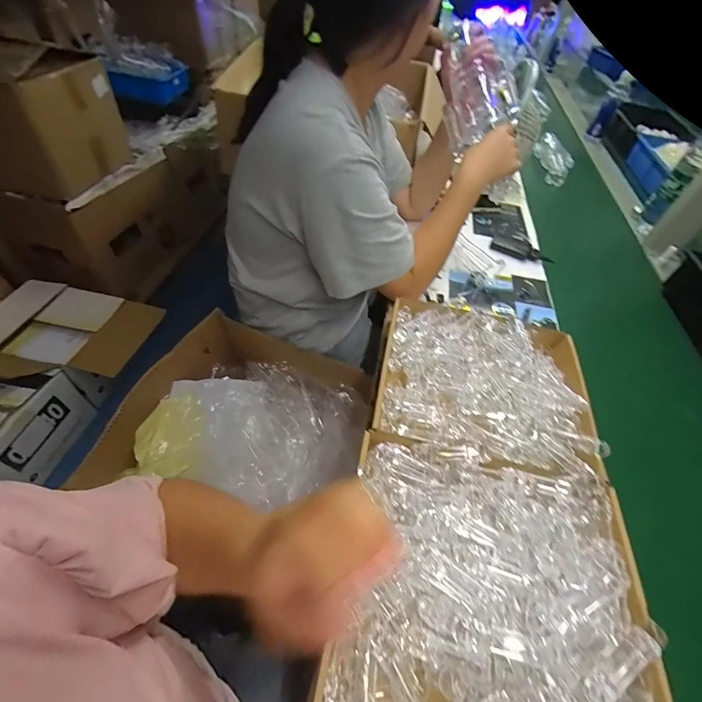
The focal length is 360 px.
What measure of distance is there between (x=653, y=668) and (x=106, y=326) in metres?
1.518

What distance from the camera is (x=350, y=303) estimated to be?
794mm

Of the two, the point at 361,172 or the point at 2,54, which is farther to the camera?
the point at 2,54

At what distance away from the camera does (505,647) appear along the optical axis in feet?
1.100

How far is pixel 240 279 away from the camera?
75.4cm

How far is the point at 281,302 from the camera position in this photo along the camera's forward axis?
73.9 centimetres

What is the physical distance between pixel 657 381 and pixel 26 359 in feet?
5.528

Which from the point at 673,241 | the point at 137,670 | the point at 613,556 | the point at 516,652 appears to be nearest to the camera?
the point at 137,670

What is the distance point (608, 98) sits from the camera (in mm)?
1398

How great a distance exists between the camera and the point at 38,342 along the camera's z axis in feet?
3.968

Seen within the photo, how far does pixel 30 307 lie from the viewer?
124.6 centimetres

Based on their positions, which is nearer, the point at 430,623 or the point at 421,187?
the point at 430,623

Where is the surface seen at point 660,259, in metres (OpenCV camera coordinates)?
(0.783, -0.232, 0.913)

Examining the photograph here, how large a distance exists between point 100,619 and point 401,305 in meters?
0.540

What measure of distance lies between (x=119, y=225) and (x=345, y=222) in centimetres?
124.3

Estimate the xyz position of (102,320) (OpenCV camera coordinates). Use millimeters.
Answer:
(-900, -109, 1307)

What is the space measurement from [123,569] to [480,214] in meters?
1.021

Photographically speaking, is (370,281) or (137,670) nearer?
(137,670)

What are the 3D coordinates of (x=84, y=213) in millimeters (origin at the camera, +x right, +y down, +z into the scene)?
(-911, -469, 1231)

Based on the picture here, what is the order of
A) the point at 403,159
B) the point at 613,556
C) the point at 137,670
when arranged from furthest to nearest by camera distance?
the point at 403,159, the point at 613,556, the point at 137,670

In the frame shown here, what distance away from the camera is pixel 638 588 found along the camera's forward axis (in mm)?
374

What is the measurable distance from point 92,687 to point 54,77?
1.427m

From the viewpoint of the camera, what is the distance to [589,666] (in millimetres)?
337
